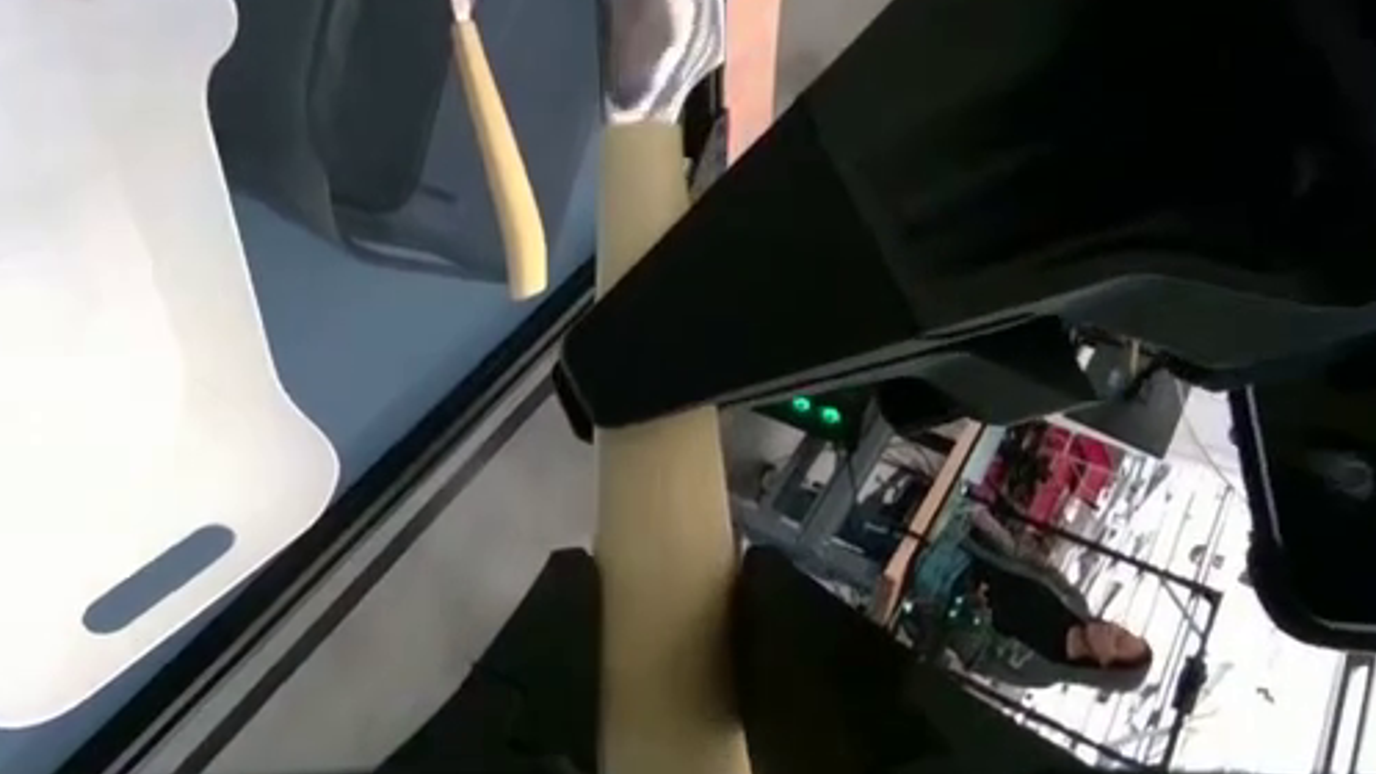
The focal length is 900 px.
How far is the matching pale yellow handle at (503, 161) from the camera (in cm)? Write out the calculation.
True size: about 10.8 cm
Edge pixels: (471, 22), (535, 294)
Size in pixels = sqrt((535 - 471)^2 + (294 - 22)^2) = 279 px
Distance from the camera = focal length * true size / size in pixels = 900 * 10.8 / 279 = 34.8 cm
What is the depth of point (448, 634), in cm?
231.4
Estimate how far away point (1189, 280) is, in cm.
9.0
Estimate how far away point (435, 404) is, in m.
0.512
